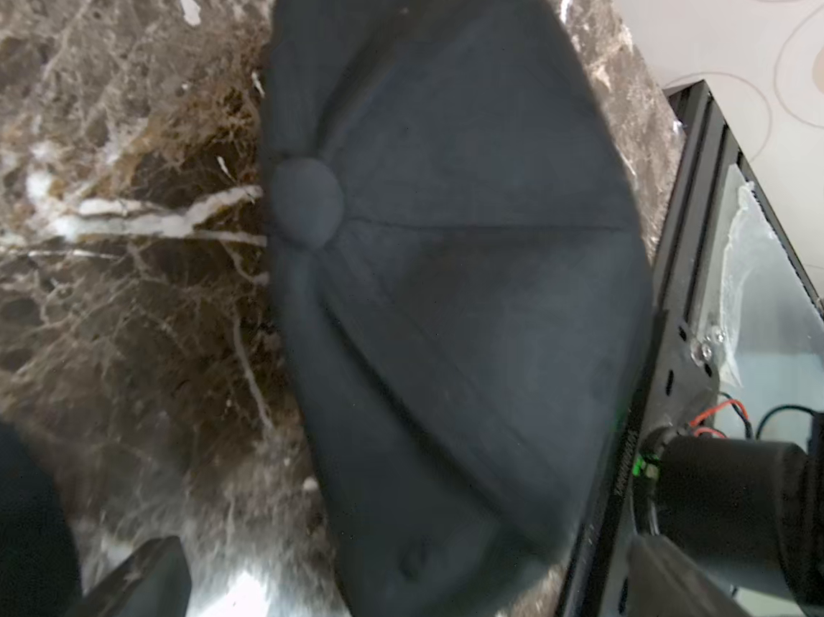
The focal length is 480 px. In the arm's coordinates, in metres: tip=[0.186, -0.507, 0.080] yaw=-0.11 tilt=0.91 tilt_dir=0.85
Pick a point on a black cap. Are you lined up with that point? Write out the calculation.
Black cap: at (460, 265)
Where the gripper would land, going straight down: (276, 506)
Offset right in the picture ≈ 0.006 m
Offset up in the picture ≈ 0.055 m
Picture right, in the arm's axes = (cos(yaw), sin(yaw)) = (cos(-0.11), sin(-0.11)) = (0.994, -0.110)
Picture up, in the arm's axes = (-sin(yaw), cos(yaw)) = (0.110, 0.994)
Move = offset right * picture right + offset up * picture up = 0.006 * (0.994, -0.110) + 0.055 * (0.110, 0.994) = (0.012, 0.054) m
New position = tip + move = (0.186, -0.507) + (0.012, 0.054) = (0.198, -0.453) m
Distance to move = sqrt(0.012^2 + 0.054^2) = 0.055 m
Lined up (within 0.02 m)? 0.055 >= 0.02, so no
